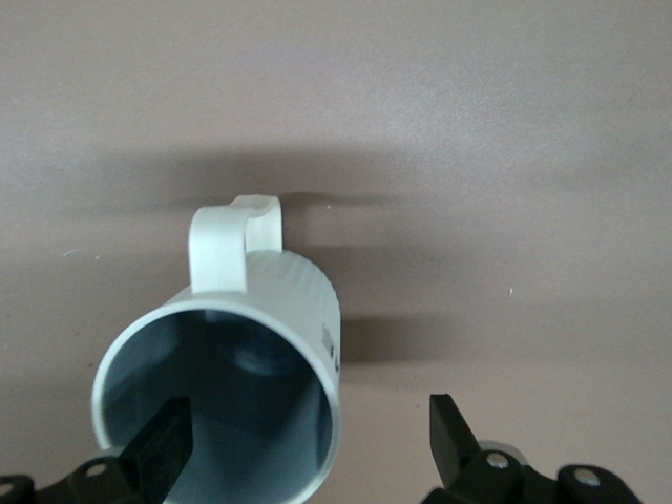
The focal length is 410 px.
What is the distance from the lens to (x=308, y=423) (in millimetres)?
173

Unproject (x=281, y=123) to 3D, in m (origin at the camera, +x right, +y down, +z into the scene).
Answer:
(-0.029, -0.067, 0.207)

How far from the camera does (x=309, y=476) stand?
14.2 cm

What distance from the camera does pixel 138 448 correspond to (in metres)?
0.12

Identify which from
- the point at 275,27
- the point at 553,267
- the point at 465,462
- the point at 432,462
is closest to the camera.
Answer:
the point at 465,462

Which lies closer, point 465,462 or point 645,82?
point 465,462

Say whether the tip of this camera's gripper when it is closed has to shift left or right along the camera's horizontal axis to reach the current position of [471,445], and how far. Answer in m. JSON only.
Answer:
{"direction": "right", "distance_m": 0.049}

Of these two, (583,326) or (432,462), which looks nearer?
(583,326)

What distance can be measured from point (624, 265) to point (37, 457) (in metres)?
0.37

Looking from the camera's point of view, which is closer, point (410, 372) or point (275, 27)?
point (275, 27)

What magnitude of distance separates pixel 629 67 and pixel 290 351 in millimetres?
223

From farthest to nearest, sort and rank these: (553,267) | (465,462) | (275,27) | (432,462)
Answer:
(432,462) > (553,267) > (275,27) > (465,462)

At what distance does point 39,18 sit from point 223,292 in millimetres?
179

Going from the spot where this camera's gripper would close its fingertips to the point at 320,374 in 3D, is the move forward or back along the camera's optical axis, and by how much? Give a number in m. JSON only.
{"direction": "back", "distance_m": 0.029}

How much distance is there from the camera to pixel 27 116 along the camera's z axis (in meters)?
0.21

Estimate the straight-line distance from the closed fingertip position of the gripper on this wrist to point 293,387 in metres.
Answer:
0.05

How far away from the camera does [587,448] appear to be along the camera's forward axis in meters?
0.24

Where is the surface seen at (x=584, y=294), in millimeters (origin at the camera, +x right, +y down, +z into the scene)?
(135, 23, 222)

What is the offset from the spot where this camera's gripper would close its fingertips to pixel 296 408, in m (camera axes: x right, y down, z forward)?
(-0.009, 0.013, 0.027)

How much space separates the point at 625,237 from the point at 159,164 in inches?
9.88

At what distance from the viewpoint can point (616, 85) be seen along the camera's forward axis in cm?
19.8

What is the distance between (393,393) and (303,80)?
0.590 feet

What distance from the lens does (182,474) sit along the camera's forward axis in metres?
0.15

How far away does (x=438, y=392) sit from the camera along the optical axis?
23.8cm

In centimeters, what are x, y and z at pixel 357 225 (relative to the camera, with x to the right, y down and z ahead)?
(1.0, -1.5, 21.8)

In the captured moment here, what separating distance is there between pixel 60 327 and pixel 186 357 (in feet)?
0.34

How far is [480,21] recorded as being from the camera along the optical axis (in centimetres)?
19.4
